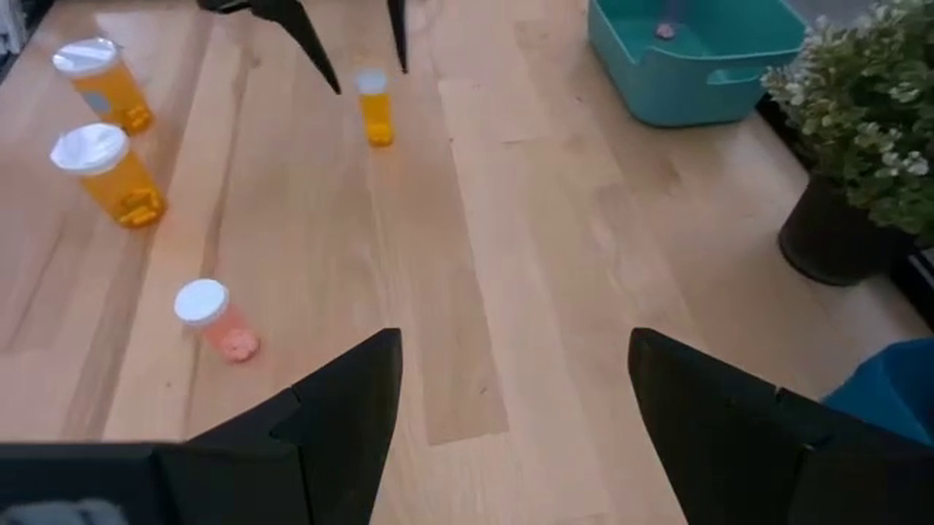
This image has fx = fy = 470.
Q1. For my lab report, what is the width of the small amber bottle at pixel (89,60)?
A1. About 4.2 cm across.

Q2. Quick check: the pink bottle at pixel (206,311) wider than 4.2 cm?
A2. no

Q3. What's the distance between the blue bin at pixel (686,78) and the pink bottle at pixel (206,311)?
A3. I get 38.3 cm.

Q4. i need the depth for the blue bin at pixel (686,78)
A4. About 37.9 cm.

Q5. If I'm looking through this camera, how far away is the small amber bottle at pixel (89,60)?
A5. It's 37.0 cm away.

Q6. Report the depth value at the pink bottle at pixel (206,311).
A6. 25.0 cm from the camera.

